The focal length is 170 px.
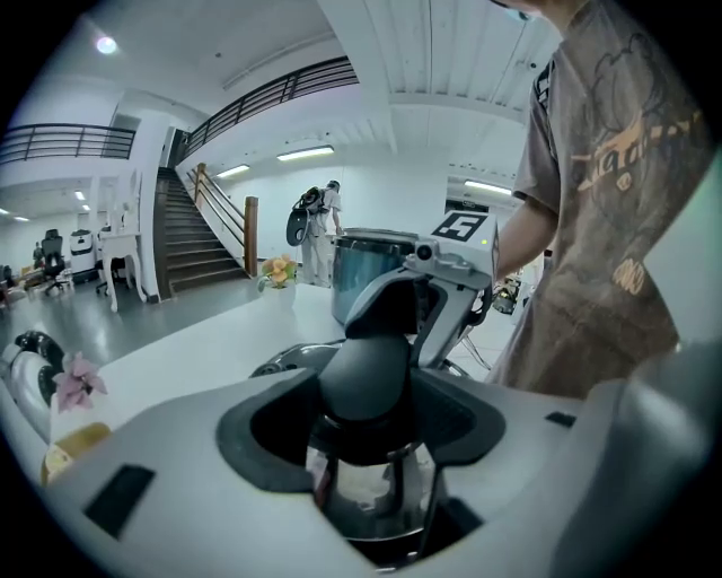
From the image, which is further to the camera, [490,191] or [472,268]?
[490,191]

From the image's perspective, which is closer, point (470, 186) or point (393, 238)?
point (393, 238)

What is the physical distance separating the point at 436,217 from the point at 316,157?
8.950 feet

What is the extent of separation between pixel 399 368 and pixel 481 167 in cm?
434.5

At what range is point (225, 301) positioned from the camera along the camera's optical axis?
1.542m

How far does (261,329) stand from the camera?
0.349 m

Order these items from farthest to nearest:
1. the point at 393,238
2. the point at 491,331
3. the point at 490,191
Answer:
the point at 490,191 > the point at 491,331 > the point at 393,238

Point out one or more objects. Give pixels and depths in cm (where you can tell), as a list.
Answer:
- pot (367, 272): 28.9 cm
- dark handle (364, 367)

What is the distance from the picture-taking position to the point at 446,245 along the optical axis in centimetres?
17.0

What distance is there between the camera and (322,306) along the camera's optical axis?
1.669 feet

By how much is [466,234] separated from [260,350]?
0.373m

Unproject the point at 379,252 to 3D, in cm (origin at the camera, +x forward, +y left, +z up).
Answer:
(27.1, -2.9, 5.7)

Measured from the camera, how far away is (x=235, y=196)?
12.208 feet

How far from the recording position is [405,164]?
2.651 m

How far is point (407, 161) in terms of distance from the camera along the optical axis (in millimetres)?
2629

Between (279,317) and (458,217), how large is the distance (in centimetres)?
43.2

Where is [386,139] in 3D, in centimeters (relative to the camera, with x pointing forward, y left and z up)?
(248.5, -44.8, 268.1)

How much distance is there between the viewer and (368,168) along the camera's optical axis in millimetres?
2833
